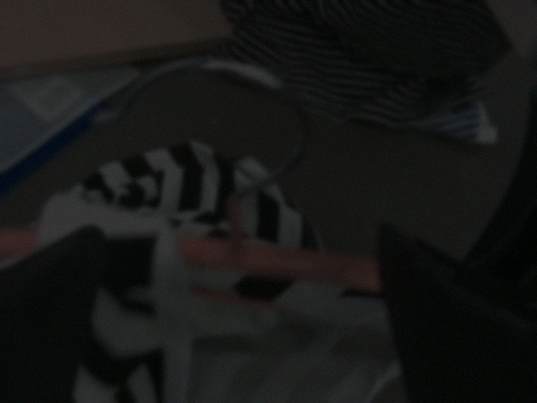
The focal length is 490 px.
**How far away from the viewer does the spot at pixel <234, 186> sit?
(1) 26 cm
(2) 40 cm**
(2)

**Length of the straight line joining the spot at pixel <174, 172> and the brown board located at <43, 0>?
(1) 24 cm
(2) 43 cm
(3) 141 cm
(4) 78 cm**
(1)

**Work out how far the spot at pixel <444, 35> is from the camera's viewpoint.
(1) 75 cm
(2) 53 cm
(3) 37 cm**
(3)

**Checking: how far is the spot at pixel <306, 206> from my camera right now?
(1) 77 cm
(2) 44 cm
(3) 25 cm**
(2)

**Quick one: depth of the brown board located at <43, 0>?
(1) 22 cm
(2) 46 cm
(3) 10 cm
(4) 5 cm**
(2)

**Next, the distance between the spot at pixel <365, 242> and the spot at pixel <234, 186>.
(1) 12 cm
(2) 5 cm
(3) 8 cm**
(1)

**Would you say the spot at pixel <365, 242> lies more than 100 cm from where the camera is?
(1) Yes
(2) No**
(2)

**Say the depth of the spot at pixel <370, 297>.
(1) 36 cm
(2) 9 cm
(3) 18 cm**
(3)

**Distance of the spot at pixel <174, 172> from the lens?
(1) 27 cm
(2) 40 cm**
(2)

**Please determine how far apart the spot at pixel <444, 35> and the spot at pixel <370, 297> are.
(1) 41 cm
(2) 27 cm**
(2)

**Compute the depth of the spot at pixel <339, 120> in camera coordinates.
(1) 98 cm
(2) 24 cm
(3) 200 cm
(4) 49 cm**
(4)

